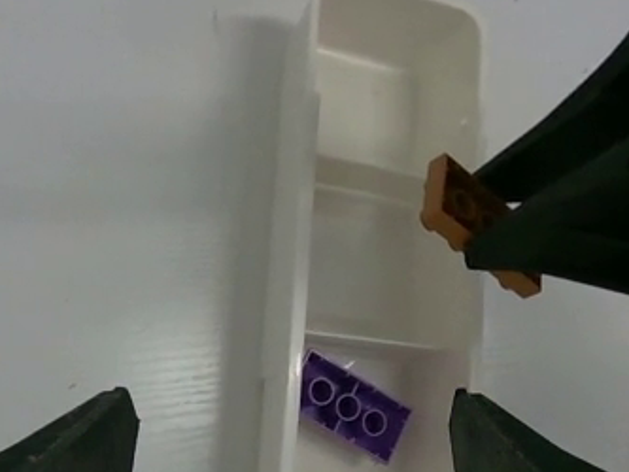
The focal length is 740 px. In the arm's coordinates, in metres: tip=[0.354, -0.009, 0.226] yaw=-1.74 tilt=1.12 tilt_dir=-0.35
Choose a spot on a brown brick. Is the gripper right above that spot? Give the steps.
Brown brick: at (461, 204)
Spot straight below the gripper: (143, 451)
Gap right in the image ≈ 0.101 m
Gap up in the image ≈ 0.091 m
Image right, in the arm's axes = (cos(yaw), sin(yaw)) = (cos(-1.74), sin(-1.74)) = (-0.168, -0.986)
Image up, in the arm's axes = (-sin(yaw), cos(yaw)) = (0.986, -0.168)
Move = gap right × image right + gap up × image up = 0.101 × (-0.168, -0.986) + 0.091 × (0.986, -0.168) = (0.073, -0.115) m
Goal = tip + move = (0.354, -0.009) + (0.073, -0.115) = (0.427, -0.124) m
Length of the move = √(0.073² + (-0.115)²) = 0.136 m
Lined up (within 0.02 m)? 0.136 ≥ 0.02, so no
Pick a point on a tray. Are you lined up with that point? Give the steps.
Tray: at (363, 12)
Spot straight below the gripper: (143, 451)
Gap right in the image ≈ 0.097 m
Gap up in the image ≈ 0.227 m
Image right, in the arm's axes = (cos(yaw), sin(yaw)) = (cos(-1.74), sin(-1.74)) = (-0.168, -0.986)
Image up, in the arm's axes = (-sin(yaw), cos(yaw)) = (0.986, -0.168)
Move = gap right × image right + gap up × image up = 0.097 × (-0.168, -0.986) + 0.227 × (0.986, -0.168) = (0.208, -0.134) m
Goal = tip + move = (0.354, -0.009) + (0.208, -0.134) = (0.562, -0.143) m
Length of the move = √(0.208² + (-0.134)²) = 0.247 m
Lined up (within 0.02 m)? 0.247 ≥ 0.02, so no
